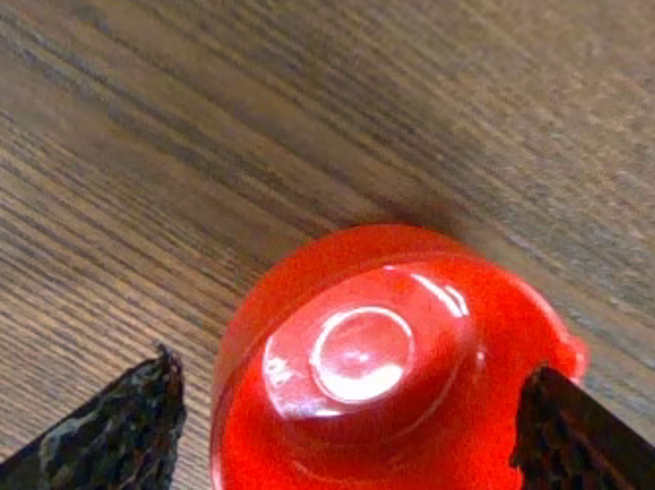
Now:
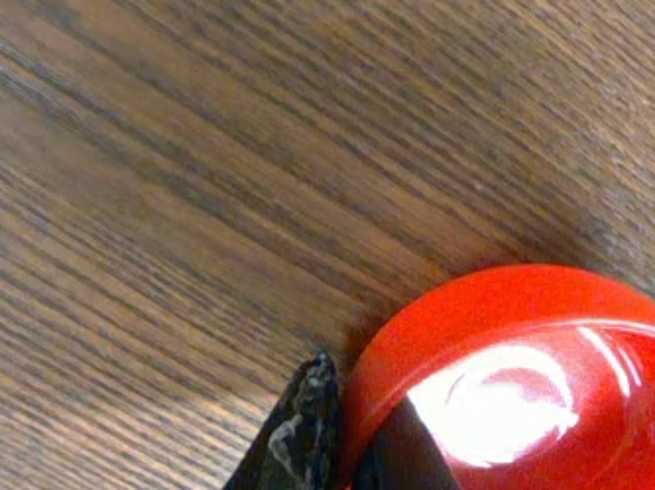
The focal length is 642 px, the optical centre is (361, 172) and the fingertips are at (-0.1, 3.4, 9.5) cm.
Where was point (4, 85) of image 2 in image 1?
[46, 73]
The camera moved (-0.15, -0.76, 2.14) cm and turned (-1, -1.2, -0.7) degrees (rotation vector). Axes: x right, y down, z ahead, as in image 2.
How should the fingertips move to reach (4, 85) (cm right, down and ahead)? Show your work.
In image 1: (46, 73)
Lens distortion: small
With the camera's turn undone = (46, 73) rotated by (1, 1.2, 0.7) degrees = (63, 59)
Shift in x = 63 − 4 = 59 px
Pixels from centre = 63 − 361 = -298 px
Depth = (focal length × move right − pixels from centre × move ahead) / shift = (642 × (-0.15) − (-298) × 2.14) / 59 = (-96.3 − (-637.72)) / 59 = 541.42 / 59 = 9.2 cm
Right of the camera = (x − centre x) × depth / focal length = (4 − 361) × 9.2 / 642 = -5.1 cm
Down from the camera = (y − centre y) × depth / focal length = (85 − 172) × 9.2 / 642 = -1.2 cm
From the fingertips = (right, down, depth) − fingertips = (-5.1, -1.2, 9.2) − (-0.1, 3.4, 9.5) = (-5.0, -4.6, -0.3) cm
Between the fingers? no
